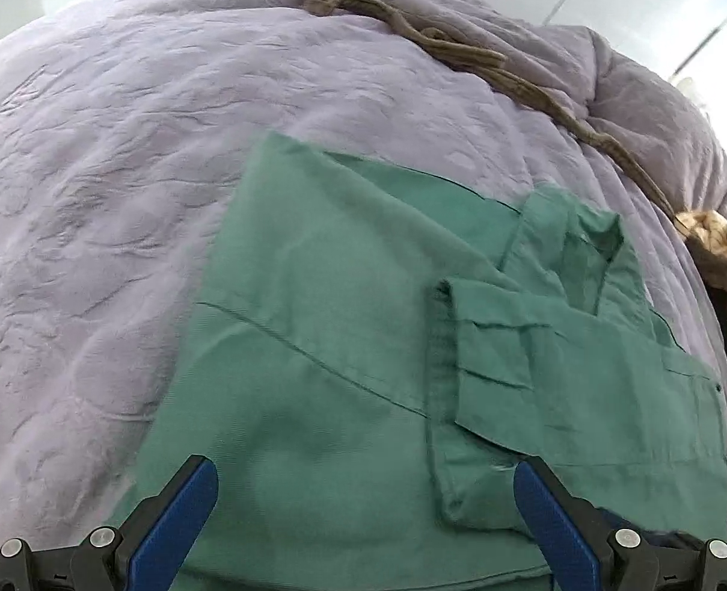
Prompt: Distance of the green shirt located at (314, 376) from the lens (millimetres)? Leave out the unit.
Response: 156

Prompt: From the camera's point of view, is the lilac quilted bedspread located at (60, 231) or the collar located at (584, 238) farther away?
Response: collar

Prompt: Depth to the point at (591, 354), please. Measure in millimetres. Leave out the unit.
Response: 240

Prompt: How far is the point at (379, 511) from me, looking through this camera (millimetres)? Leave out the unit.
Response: 138

